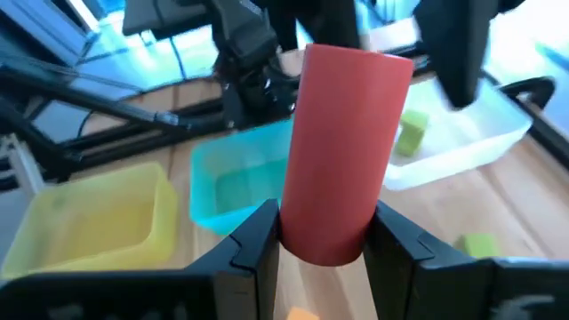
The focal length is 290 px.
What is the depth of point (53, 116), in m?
0.598
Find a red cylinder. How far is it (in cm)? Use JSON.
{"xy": [354, 80], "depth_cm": 6.7}
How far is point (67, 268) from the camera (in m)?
0.335
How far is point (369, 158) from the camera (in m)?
0.074
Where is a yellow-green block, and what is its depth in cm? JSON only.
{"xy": [413, 121], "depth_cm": 38.2}
